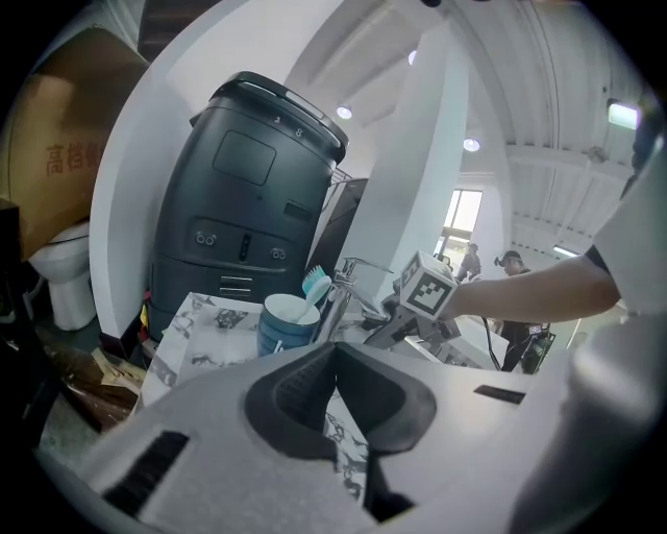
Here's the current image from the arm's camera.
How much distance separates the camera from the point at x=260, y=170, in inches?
15.6 inches
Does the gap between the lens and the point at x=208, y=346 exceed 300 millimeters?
nope
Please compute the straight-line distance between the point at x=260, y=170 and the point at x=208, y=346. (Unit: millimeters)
455 millimeters
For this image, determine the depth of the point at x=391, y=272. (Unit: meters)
0.397 meters
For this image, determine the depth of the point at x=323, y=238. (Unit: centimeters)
94.2 centimeters
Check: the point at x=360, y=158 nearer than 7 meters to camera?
yep
